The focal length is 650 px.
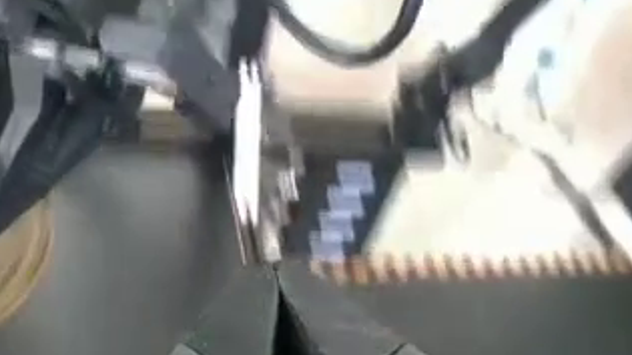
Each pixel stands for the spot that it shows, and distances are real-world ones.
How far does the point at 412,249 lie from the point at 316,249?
1135 millimetres

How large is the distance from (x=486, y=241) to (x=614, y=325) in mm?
411

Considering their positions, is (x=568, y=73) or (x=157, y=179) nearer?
(x=157, y=179)

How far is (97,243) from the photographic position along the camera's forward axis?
614mm

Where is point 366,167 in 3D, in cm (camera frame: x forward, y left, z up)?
(81.9, -5.8, 1.2)

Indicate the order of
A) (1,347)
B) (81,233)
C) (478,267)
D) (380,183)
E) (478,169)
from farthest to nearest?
(478,169) → (478,267) → (380,183) → (81,233) → (1,347)

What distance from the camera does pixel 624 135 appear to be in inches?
113.54

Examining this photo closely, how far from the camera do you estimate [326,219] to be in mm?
863

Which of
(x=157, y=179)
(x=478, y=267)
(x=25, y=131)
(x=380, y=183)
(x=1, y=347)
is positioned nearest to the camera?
(x=25, y=131)

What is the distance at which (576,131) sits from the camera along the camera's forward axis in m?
2.811

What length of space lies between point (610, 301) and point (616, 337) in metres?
0.143

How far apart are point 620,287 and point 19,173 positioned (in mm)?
2147

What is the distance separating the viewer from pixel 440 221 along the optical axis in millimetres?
2132

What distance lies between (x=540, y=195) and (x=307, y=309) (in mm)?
2441

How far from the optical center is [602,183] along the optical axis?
2542 mm

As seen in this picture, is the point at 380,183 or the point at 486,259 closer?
the point at 380,183

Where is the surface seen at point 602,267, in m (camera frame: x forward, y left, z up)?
(2.161, -0.876, -0.281)

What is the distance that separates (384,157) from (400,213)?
1.317 metres

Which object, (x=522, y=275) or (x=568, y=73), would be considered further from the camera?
(x=568, y=73)

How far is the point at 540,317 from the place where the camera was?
191.6 centimetres

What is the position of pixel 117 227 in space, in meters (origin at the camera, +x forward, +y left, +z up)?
(0.638, 0.202, -0.051)

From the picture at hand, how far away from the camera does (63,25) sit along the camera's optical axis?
249 millimetres

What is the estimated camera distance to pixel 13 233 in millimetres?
283
